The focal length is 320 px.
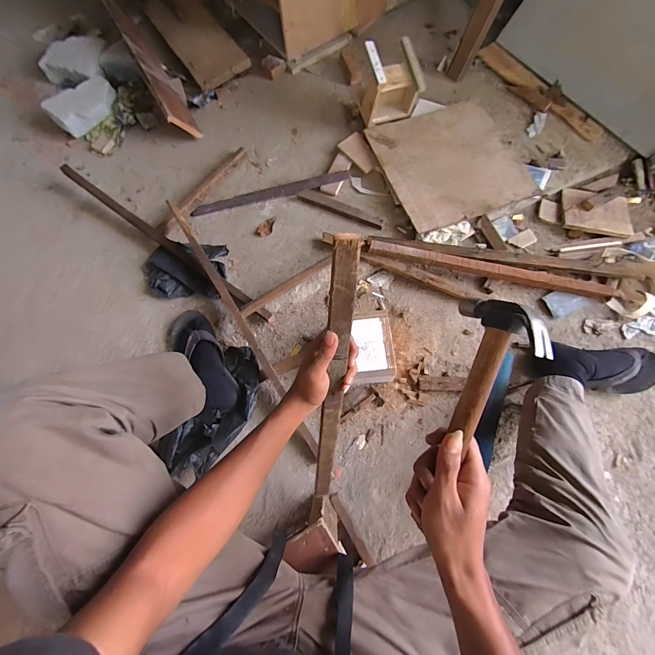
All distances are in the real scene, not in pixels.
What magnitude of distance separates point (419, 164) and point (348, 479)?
0.865 m

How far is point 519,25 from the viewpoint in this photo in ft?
3.300

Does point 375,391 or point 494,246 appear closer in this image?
point 375,391

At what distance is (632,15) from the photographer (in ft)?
2.731

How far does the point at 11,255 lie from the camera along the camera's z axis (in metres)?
0.877

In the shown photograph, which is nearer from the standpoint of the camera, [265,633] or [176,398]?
[265,633]

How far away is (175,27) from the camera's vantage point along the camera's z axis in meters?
1.142

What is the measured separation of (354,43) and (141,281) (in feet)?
3.472

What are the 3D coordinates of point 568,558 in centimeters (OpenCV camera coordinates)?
(32.3, 30.9, 42.6)

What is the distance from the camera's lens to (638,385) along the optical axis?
0.739 metres

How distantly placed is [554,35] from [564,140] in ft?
1.034

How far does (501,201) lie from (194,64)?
106.7 cm

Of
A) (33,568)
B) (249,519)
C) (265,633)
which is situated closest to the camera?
(33,568)

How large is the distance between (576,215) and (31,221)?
1.563 m

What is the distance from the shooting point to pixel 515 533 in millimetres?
460

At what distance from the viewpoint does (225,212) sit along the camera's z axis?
929 mm

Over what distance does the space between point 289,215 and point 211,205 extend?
0.234 metres

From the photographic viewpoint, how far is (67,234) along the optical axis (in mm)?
924

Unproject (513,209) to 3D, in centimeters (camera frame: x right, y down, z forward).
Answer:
(54.1, -34.3, 92.4)

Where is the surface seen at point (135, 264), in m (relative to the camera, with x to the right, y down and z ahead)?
(-0.531, -0.174, 0.880)

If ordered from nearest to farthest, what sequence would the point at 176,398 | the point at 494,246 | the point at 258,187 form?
the point at 176,398 → the point at 494,246 → the point at 258,187

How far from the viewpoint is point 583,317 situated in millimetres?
834

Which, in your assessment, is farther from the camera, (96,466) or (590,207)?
(590,207)
